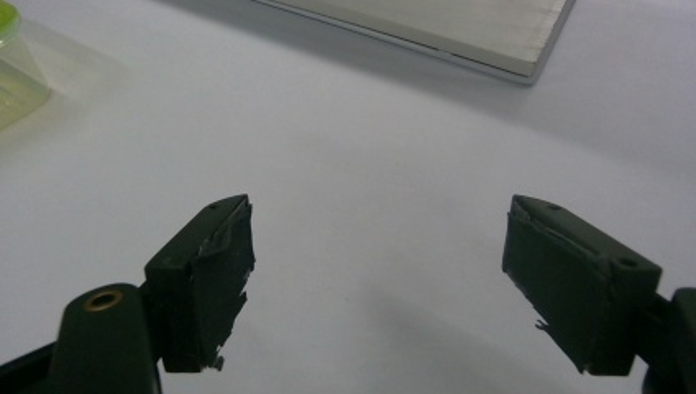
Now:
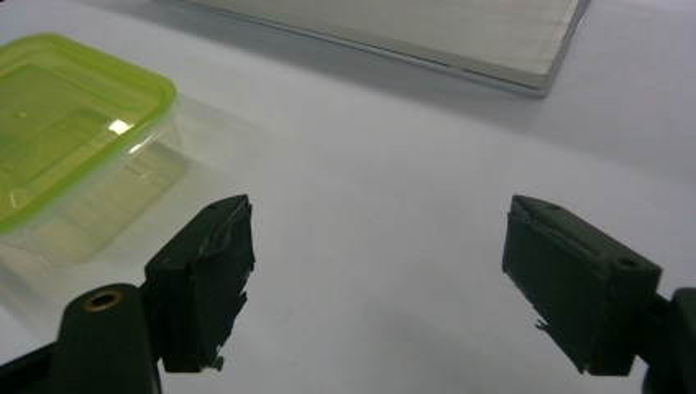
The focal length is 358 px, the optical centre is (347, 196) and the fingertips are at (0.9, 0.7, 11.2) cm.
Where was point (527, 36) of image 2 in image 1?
[517, 23]
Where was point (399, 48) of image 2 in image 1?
[387, 29]
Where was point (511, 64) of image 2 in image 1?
[500, 50]
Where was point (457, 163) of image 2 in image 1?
[446, 151]
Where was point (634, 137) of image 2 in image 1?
[622, 130]
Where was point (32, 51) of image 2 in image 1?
out of view
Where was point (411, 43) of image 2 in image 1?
[399, 24]
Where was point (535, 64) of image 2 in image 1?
[525, 51]
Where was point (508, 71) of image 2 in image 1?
[497, 57]
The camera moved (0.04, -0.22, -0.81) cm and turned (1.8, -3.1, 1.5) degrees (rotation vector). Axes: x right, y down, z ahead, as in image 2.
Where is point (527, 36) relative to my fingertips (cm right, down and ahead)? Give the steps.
Same point in image 1: (517, 23)
Lens distortion: small
Without the rotation = (517, 23) rotated by (-1.8, 3.1, -1.5) degrees = (534, 28)
Shift in y = 28 - 36 = -8 px, too small to triangulate
Estimated depth ≈ 23.9 cm
Right of the camera ≈ 12.2 cm
Down from the camera ≈ -10.8 cm
From the fingertips = (right, down, depth) - fingertips = (12.2, -10.8, 23.9) - (0.9, 0.7, 11.2) = (11.3, -11.5, 12.7) cm
Between the fingers? no
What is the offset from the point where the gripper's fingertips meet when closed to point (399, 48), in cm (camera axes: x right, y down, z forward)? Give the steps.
Same point in image 1: (387, 29)
Lens distortion: small
Without the rotation = (387, 29) rotated by (-1.8, 3.1, -1.5) degrees = (402, 40)
Shift in y = 40 - 48 = -8 px, too small to triangulate
Estimated depth ≈ 25.5 cm
Right of the camera = (x - centre x) × depth / focal length = (399 - 347) × 25.5 / 358 = 3.7 cm
Down from the camera = (y - centre y) × depth / focal length = (48 - 196) × 25.5 / 358 = -10.5 cm
From the fingertips = (right, down, depth) - fingertips = (3.7, -10.5, 25.5) - (0.9, 0.7, 11.2) = (2.8, -11.2, 14.3) cm
Between the fingers? no
